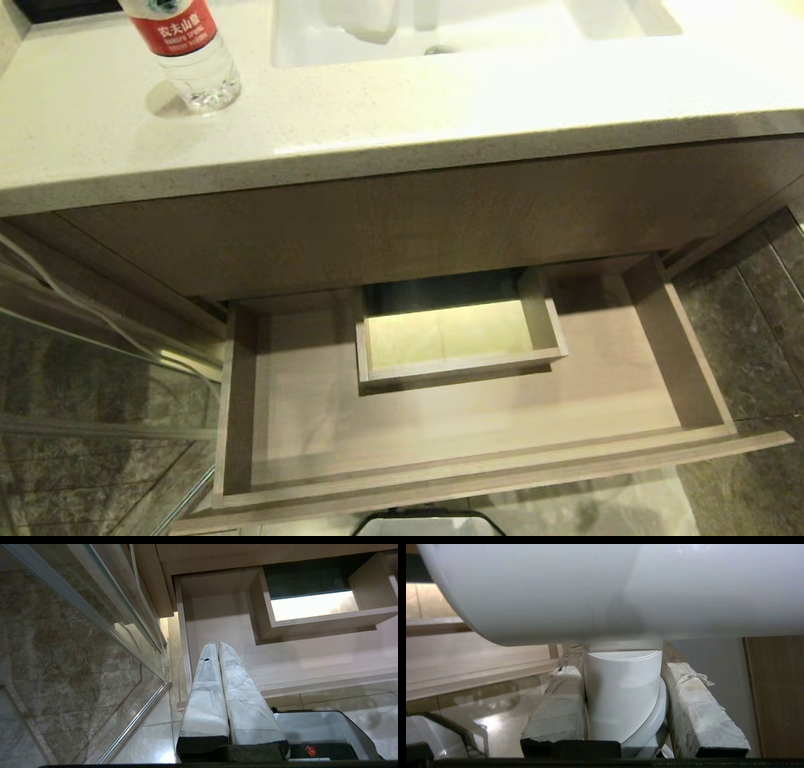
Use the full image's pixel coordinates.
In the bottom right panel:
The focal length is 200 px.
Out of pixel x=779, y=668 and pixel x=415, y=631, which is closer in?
pixel x=415, y=631
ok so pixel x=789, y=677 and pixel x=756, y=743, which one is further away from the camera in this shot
pixel x=756, y=743
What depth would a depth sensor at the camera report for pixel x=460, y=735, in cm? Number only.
71.5
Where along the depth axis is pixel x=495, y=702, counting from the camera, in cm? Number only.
96.9
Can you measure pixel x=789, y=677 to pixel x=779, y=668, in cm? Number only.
5.7
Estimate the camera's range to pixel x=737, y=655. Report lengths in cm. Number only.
108.2
